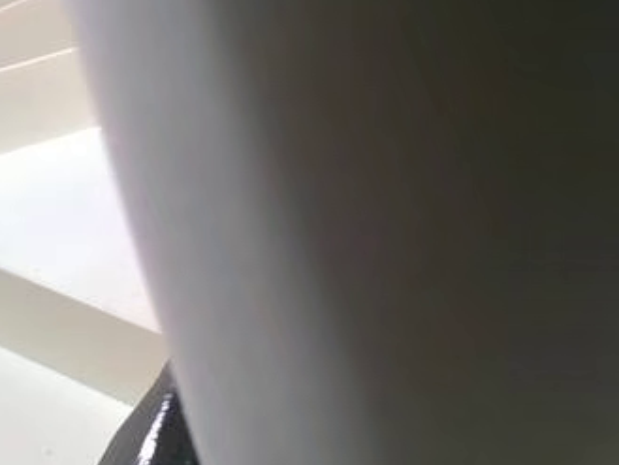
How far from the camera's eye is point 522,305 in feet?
0.164

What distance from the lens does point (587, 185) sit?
46 mm

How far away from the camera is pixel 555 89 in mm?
43

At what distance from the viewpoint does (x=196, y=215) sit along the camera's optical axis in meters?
0.060

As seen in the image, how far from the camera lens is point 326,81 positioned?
4.8cm

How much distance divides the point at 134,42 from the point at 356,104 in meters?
0.020

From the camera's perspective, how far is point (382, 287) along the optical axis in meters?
0.052

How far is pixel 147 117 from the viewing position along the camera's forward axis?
0.196 feet

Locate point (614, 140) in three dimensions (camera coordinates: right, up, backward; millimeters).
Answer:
(18, 6, -44)

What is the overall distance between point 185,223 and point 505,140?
2.7cm

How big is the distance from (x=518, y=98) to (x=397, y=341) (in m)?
0.019

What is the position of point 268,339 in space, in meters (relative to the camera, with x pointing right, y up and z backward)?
(-0.003, -0.008, -0.059)

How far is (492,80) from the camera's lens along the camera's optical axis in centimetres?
4.4

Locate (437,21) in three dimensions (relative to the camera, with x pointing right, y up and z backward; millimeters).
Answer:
(7, 12, -43)

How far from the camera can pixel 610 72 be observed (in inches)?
1.67
